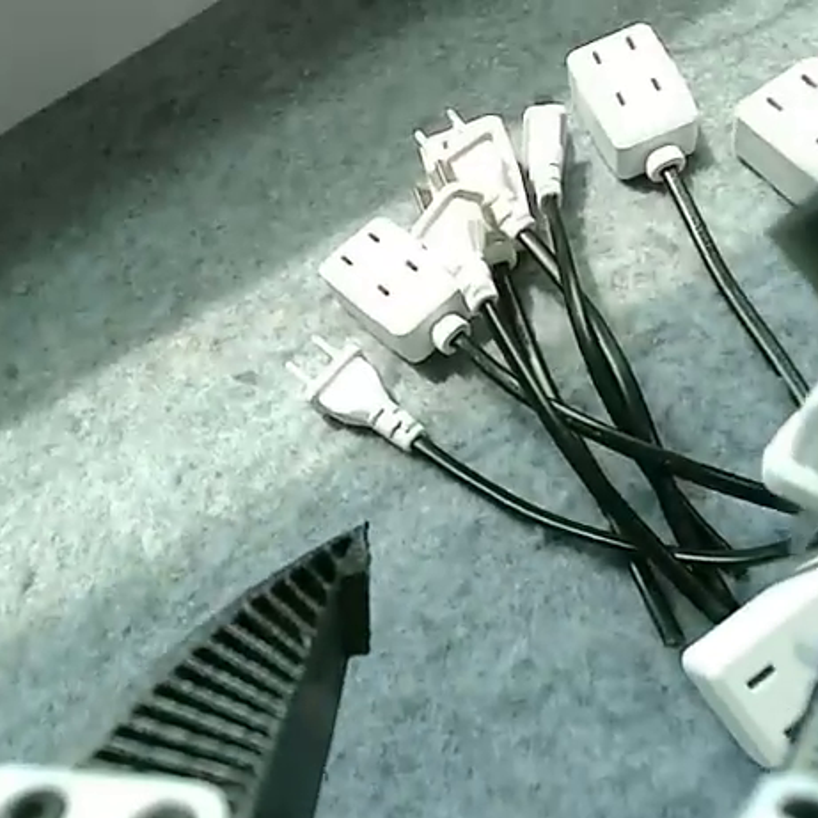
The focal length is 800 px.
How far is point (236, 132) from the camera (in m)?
0.345
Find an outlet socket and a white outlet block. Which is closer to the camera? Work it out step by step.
Outlet socket: pixel (394, 286), depth ≈ 24.9 cm
White outlet block: pixel (763, 668), depth ≈ 16.7 cm
Comparison: 16.7 < 24.9
Closer: white outlet block
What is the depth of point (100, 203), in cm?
35.1
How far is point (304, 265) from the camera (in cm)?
29.6
